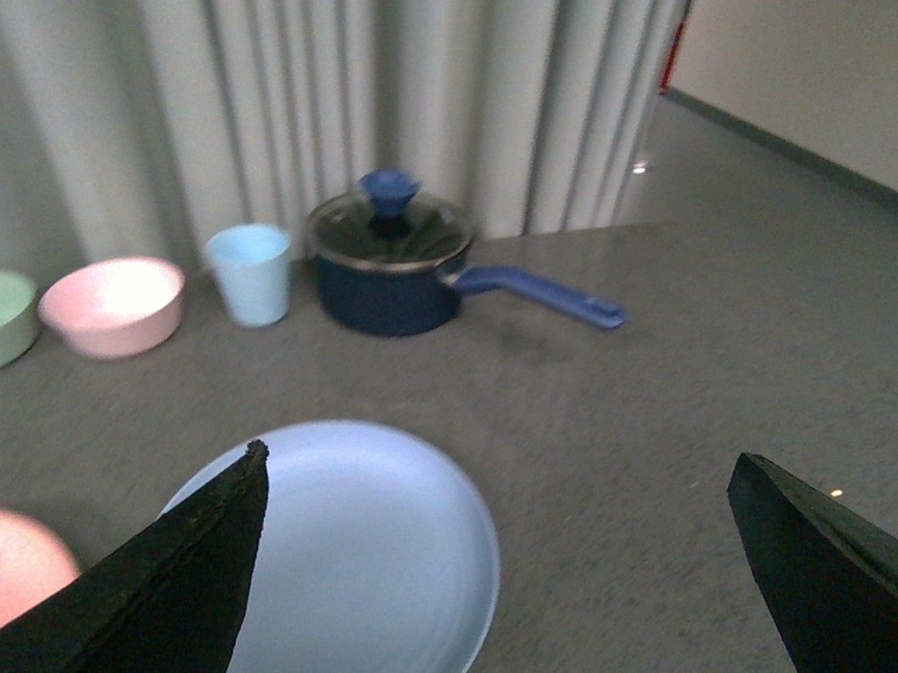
Query: If the robot grabbed at the view's centre and missed the long handle, which way should the next attempt move, left or right?
Result: Right
Query: To drag the long handle toward the middle of the image, which side of it do you hold, right or left?
Result: Left
